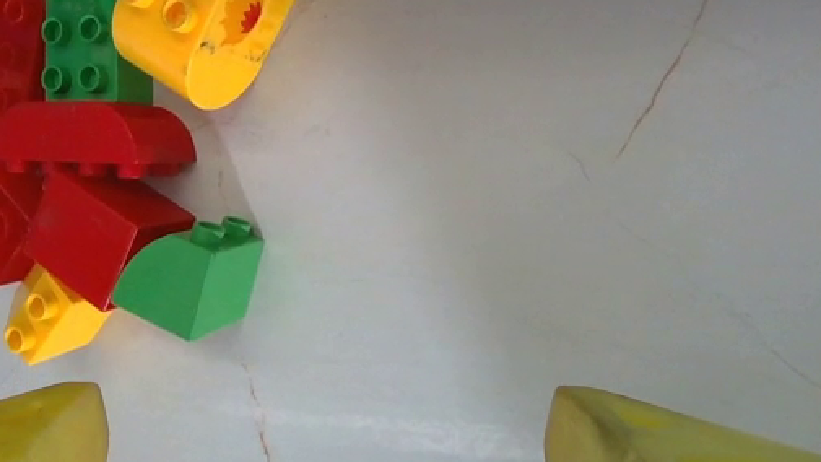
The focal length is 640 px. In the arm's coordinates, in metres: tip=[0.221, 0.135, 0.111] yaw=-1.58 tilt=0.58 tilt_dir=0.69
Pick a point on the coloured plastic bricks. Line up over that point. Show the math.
Coloured plastic bricks: pixel (86, 139)
Spot straight below the gripper: (458, 292)
Error right in the picture ≈ -0.109 m
Error up in the picture ≈ 0.045 m
Picture right, in the arm's axes = (cos(yaw), sin(yaw)) = (cos(-1.58), sin(-1.58)) = (-0.009, -1.000)
Picture up, in the arm's axes = (-sin(yaw), cos(yaw)) = (1.000, -0.009)
Move = error right × picture right + error up × picture up = -0.109 × (-0.009, -1.000) + 0.045 × (1.000, -0.009) = (0.046, 0.109) m
New position = tip + move = (0.221, 0.135) + (0.046, 0.109) = (0.267, 0.244) m
Distance to move = √(0.046² + 0.109²) = 0.118 m
Already lined up (within 0.02 m)? 0.118 ≥ 0.02, so no
